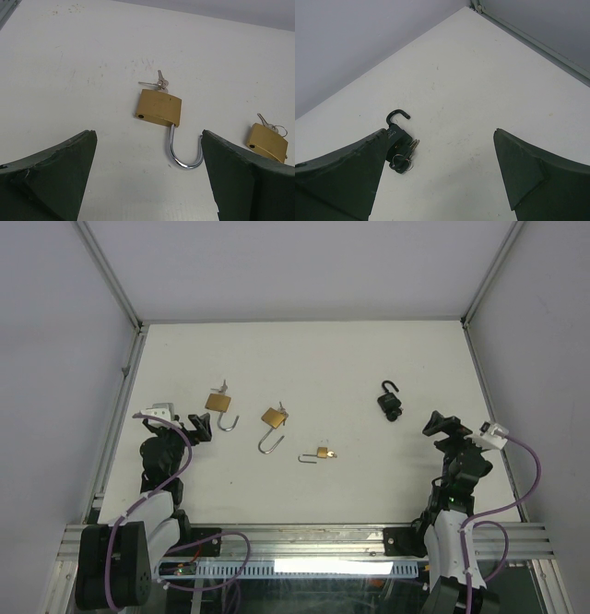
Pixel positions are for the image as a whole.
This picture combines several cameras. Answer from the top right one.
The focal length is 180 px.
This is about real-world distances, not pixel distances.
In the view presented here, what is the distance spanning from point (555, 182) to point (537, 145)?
173 millimetres

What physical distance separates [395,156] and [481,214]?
152 millimetres

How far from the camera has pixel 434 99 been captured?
35.9 centimetres

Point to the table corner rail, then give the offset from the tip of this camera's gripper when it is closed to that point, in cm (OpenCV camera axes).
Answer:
(526, 34), offset (19.0, -19.4, 25.6)

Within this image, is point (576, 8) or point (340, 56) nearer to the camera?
point (576, 8)

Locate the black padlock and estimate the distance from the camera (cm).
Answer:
(398, 140), 30.0 cm

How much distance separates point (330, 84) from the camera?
1.964 ft

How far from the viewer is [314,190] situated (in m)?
0.063

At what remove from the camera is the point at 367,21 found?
0.513 m

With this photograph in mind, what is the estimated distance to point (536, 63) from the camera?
30.0 cm

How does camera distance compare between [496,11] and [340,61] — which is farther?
[340,61]

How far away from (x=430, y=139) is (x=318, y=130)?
1.261 ft

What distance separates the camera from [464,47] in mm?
418

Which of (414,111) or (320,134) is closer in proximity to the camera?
(414,111)

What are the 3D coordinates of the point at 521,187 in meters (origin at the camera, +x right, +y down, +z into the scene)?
(0.044, 0.042, 0.100)

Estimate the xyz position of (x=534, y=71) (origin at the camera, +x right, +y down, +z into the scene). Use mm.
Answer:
(148, -65, 291)

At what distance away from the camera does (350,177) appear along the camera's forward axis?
88mm

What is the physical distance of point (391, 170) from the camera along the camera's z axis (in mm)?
305

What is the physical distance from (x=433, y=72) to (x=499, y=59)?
0.483ft
